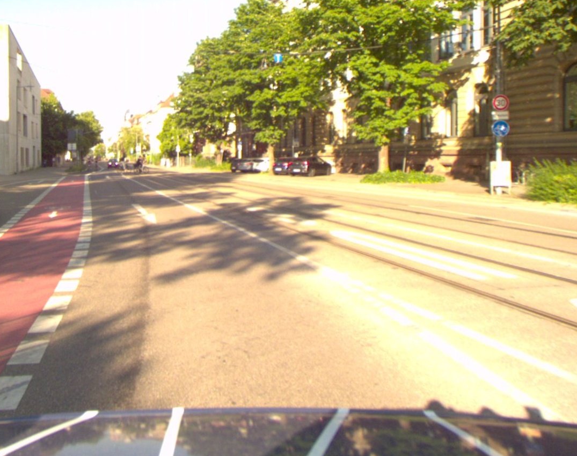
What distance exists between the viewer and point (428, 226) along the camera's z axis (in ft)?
40.7

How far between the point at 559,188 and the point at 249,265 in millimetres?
13303

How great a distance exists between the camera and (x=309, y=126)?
4817cm

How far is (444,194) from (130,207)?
1315 centimetres

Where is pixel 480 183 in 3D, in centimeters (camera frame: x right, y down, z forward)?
(913, -239, 2730)

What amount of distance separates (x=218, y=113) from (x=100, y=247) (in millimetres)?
44200

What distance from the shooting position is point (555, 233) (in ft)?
38.7

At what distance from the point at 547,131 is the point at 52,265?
24.1 meters

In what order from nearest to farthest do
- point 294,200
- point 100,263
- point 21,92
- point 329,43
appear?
point 100,263 → point 294,200 → point 329,43 → point 21,92

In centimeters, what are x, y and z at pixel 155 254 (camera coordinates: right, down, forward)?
(-238, 47, 837)

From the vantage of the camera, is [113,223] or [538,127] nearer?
[113,223]

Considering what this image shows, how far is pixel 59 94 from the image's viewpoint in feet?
230

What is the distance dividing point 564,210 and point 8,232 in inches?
638

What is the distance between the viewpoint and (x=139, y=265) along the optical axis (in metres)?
7.54

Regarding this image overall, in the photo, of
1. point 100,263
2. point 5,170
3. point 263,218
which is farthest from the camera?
point 5,170

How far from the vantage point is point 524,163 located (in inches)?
1043

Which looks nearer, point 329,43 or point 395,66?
point 329,43

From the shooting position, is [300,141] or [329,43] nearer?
[329,43]

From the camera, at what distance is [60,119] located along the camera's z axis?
71.8 meters

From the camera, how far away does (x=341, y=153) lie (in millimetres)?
42529

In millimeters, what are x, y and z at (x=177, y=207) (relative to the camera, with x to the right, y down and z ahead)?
(-3702, -656, 15567)

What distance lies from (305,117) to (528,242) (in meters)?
40.8

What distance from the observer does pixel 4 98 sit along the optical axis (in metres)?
38.2
